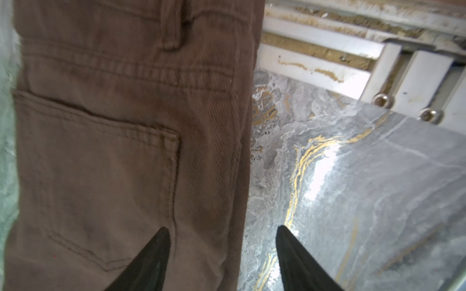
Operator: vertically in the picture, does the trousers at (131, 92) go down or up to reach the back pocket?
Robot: Down
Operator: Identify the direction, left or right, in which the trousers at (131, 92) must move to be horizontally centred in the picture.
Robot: Right
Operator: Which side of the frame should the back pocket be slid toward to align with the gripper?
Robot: Right
